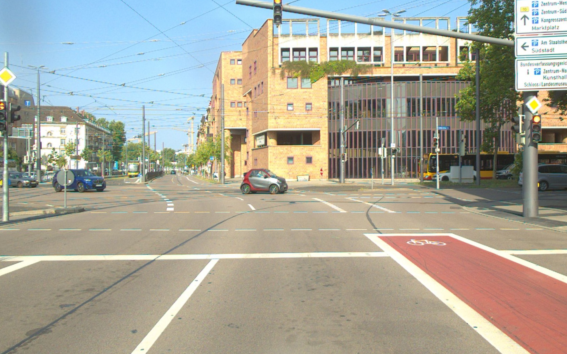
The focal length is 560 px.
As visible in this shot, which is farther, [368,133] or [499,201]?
[368,133]

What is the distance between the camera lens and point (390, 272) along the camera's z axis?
8.16 metres

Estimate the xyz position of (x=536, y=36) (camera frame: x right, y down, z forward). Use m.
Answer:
(8.22, -4.37, 17.69)

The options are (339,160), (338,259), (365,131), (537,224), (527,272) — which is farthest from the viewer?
(339,160)

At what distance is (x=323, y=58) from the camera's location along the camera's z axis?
73084 mm

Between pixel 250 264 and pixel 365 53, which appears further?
pixel 365 53

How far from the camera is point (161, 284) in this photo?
24.2ft

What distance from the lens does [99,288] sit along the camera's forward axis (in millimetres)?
7127

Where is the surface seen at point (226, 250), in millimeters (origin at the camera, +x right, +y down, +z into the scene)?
(-1055, 1294, 10332)

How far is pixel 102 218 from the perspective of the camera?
17.1m

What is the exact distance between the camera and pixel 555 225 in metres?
15.1

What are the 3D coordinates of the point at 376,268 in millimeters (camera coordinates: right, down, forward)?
(1437, 1352, 8590)

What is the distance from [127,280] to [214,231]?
5.93m

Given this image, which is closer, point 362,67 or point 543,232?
point 543,232

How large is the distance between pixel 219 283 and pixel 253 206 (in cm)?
1482

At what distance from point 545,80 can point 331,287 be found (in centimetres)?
1380

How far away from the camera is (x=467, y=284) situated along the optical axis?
7.38 meters

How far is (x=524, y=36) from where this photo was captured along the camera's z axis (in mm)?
17767

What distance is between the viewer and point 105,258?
9.39 m

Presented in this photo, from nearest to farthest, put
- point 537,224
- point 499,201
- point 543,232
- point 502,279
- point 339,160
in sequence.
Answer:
point 502,279 → point 543,232 → point 537,224 → point 499,201 → point 339,160

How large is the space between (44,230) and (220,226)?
13.7 ft

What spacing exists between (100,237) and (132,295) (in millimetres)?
5648

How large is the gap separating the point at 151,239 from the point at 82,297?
5284 millimetres
